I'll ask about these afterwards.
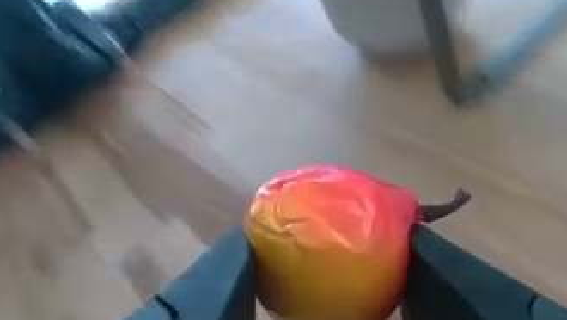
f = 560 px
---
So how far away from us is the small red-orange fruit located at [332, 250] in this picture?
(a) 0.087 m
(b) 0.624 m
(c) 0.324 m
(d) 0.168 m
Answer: a
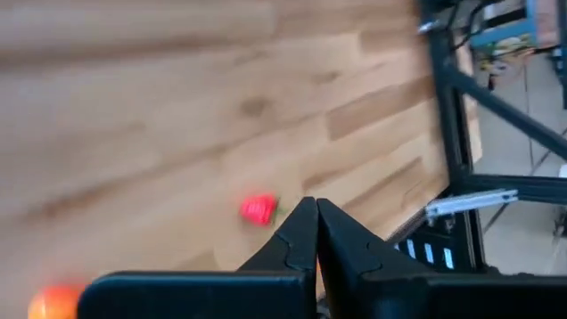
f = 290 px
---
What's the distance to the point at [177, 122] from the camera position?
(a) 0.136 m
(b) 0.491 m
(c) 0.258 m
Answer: c
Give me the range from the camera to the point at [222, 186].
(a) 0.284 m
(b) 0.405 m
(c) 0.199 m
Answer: a
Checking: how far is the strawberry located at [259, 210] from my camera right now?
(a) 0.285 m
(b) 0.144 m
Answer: a
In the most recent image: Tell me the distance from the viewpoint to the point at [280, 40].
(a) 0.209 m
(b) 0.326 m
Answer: b
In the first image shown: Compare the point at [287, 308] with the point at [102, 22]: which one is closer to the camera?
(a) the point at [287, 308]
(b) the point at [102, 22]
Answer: a
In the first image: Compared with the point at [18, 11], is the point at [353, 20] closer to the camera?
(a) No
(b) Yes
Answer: b
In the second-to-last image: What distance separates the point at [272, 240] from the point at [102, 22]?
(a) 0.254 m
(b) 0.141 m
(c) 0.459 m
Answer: c
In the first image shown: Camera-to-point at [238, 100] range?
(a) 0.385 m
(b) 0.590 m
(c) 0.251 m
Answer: a
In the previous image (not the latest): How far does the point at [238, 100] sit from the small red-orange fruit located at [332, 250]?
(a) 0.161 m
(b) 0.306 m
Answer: b
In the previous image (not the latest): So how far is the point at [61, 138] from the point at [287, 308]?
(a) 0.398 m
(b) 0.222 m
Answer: a
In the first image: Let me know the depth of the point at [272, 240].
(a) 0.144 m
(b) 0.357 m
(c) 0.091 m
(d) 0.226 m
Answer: c
